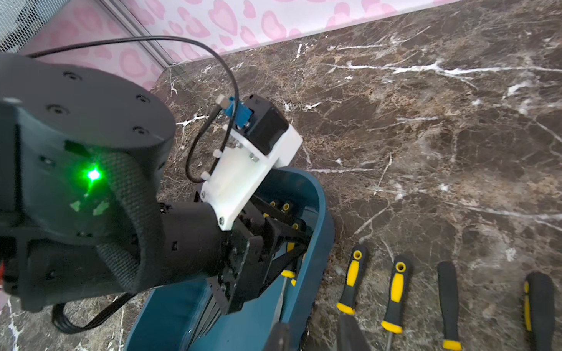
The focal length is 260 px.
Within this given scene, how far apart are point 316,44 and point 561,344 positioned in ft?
1.617

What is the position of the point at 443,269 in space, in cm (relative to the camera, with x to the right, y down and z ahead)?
(13.8, 7.4, 20.2)

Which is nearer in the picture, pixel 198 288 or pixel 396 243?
pixel 396 243

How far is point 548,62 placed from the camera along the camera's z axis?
25.8cm

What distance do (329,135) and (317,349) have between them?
0.245 m

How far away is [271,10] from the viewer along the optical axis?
55.8 centimetres

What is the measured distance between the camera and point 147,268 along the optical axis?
15.4 centimetres

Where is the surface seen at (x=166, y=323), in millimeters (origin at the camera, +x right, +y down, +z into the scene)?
(-125, 154, 291)

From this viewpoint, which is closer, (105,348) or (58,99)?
(58,99)

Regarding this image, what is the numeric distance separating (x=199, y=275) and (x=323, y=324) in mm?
132

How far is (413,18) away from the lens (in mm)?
395

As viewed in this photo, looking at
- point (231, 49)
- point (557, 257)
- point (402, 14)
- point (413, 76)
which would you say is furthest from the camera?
point (231, 49)

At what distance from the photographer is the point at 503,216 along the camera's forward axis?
21.1 cm

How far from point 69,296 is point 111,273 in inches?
0.83

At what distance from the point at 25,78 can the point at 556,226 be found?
347 millimetres

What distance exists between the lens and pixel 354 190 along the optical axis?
298 millimetres

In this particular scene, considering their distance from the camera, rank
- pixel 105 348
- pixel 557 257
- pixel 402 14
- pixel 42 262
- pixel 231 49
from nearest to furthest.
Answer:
pixel 42 262 < pixel 557 257 < pixel 105 348 < pixel 402 14 < pixel 231 49

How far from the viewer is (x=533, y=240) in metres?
0.192

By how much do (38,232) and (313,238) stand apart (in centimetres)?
16.8

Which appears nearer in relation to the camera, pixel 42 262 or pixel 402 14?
pixel 42 262

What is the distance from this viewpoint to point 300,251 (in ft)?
0.822

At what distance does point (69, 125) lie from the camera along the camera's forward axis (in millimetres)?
114

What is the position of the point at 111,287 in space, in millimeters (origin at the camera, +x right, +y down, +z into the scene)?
(-101, 64, 163)
